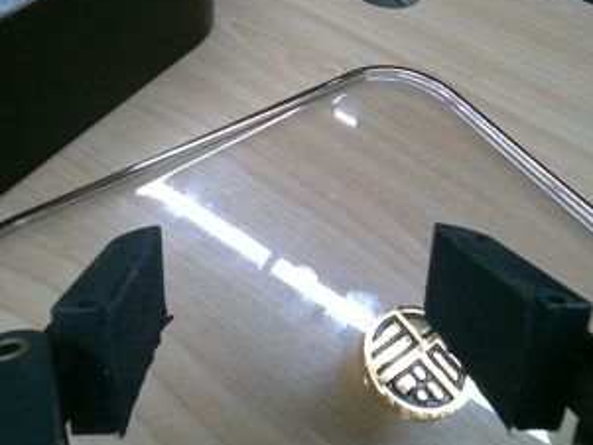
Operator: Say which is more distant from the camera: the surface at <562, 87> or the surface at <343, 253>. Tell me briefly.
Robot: The farther one is the surface at <562, 87>.
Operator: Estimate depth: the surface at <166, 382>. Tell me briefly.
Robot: Roughly 14.0 cm from the viewpoint.
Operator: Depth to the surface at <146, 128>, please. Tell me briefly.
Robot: It's about 19.3 cm away.
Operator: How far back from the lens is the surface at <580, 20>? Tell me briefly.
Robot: It's 29.9 cm away.
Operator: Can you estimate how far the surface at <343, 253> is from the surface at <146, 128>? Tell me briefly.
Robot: My estimate is 10.6 cm.
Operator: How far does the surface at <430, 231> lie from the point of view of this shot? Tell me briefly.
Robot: I'd say 19.1 cm.
